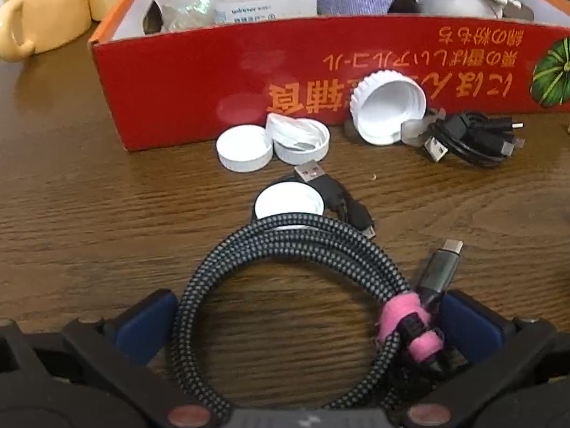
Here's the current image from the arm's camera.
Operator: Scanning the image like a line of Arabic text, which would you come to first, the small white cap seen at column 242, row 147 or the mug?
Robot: The small white cap
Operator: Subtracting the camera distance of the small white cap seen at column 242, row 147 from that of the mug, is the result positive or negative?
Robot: Positive
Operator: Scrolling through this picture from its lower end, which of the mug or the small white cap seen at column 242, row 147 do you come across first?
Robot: The small white cap
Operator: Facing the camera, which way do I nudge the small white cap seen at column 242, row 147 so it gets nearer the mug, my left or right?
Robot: Right
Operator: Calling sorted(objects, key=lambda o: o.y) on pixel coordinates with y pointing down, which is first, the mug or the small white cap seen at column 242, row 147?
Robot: The mug
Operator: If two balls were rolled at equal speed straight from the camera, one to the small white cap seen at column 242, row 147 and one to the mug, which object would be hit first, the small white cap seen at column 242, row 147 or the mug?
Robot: The small white cap
